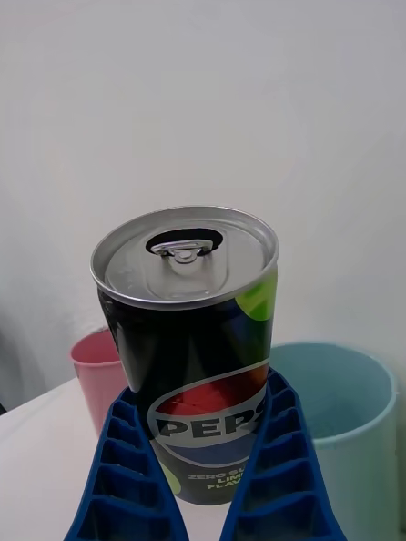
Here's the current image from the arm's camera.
**Give me the range from the camera to the pink bin near (95, 375).**
0.464 meters

**Is the surface at (303, 104) nearer than 0.2 meters to the camera or not?**
no

**is the surface at (14, 50) closer than 2 meters to the camera**
yes

**How far from the pink bin near (95, 375) is the surface at (76, 441)?**
0.303 meters

**Is it the surface at (22, 45) or the surface at (276, 91) that's closer to the camera?**
the surface at (276, 91)

